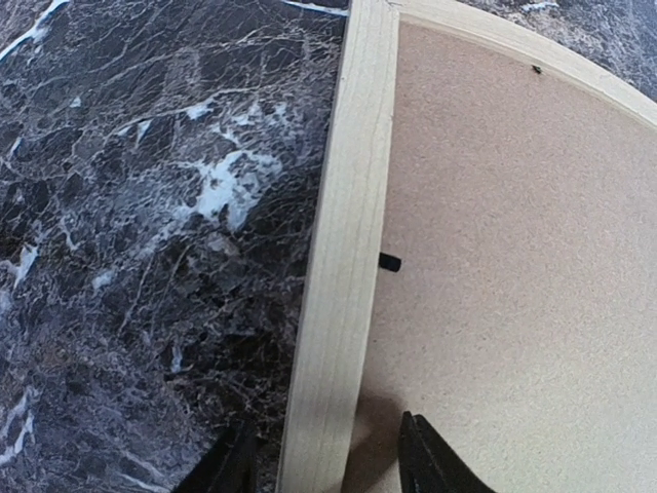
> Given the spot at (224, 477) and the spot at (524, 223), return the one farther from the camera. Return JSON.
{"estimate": "spot at (524, 223)"}
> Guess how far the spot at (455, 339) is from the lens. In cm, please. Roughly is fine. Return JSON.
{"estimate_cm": 10}
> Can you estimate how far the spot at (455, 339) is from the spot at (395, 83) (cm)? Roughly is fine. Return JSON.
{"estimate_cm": 9}
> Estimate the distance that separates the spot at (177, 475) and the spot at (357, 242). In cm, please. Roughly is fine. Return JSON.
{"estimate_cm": 11}
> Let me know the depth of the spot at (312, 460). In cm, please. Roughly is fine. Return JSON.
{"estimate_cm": 9}
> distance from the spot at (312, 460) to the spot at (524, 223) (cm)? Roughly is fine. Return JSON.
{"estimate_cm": 10}
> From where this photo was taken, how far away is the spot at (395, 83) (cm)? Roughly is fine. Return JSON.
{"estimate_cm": 11}
